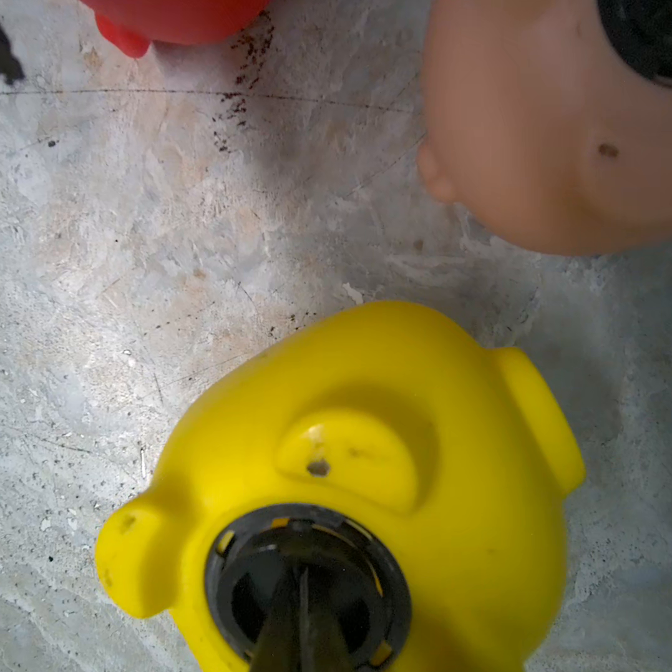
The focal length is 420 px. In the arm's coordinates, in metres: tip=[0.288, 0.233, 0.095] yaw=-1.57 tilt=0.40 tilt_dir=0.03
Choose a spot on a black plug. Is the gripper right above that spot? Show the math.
Black plug: at (234, 591)
Going straight down, the gripper lands at: (295, 466)
Offset right in the image: about -0.013 m
Offset up in the image: about 0.003 m
Image right, in the arm's axes = (cos(yaw), sin(yaw)) = (cos(-1.57), sin(-1.57)) = (0.001, -1.000)
Image up, in the arm's axes = (-sin(yaw), cos(yaw)) = (1.000, 0.001)
Move = offset right * image right + offset up * image up = -0.013 * (0.001, -1.000) + 0.003 * (1.000, 0.001) = (0.003, 0.013) m
Target = tip + move = (0.288, 0.233) + (0.003, 0.013) = (0.291, 0.246) m
Length of the move = sqrt(0.003^2 + 0.013^2) = 0.013 m
Lined up (within 0.02 m)? 0.013 < 0.02, so yes
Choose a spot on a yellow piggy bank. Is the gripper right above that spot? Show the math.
Yellow piggy bank: at (479, 505)
Going straight down, the gripper lands at: (295, 466)
Offset right in the image: about 0.038 m
Offset up in the image: about 0.024 m, after correcting for the viewing angle (in raw pixels, the point is below the landing spot)
Image right, in the arm's axes = (cos(yaw), sin(yaw)) = (cos(-1.57), sin(-1.57)) = (0.001, -1.000)
Image up, in the arm's axes = (-sin(yaw), cos(yaw)) = (1.000, 0.001)
Move = offset right * image right + offset up * image up = 0.038 * (0.001, -1.000) + 0.024 * (1.000, 0.001) = (0.024, -0.038) m
Target = tip + move = (0.288, 0.233) + (0.024, -0.038) = (0.312, 0.195) m
Length of the move = sqrt(0.024^2 + (-0.038)^2) = 0.045 m
Lined up (within 0.02 m)? 0.045 >= 0.02, so no
